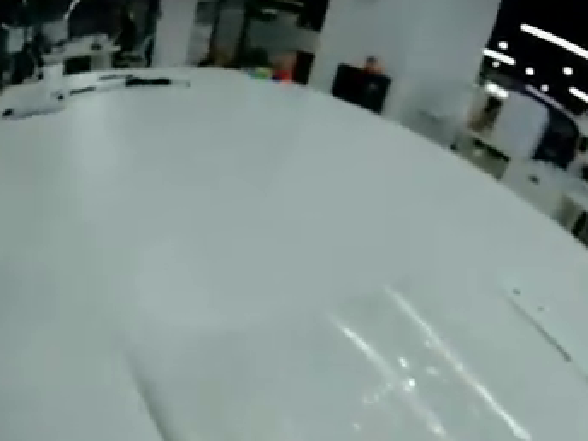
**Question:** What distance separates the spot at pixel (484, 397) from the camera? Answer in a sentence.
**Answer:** The spot at pixel (484, 397) has a depth from the camera of 20.8 cm.

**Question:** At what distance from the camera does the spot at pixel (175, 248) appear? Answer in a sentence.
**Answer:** The depth of the spot at pixel (175, 248) is 27.8 cm.

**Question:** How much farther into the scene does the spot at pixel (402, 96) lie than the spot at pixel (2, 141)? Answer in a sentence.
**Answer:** The difference in camera distance, the spot at pixel (402, 96) minus the spot at pixel (2, 141), is 204.6 cm.

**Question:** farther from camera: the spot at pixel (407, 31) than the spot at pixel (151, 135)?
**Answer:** yes

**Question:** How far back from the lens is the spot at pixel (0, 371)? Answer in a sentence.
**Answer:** From the lens, the spot at pixel (0, 371) is about 14.2 cm away.

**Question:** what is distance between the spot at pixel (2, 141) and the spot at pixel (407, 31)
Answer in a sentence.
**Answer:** The spot at pixel (2, 141) and the spot at pixel (407, 31) are 257.5 cm apart.

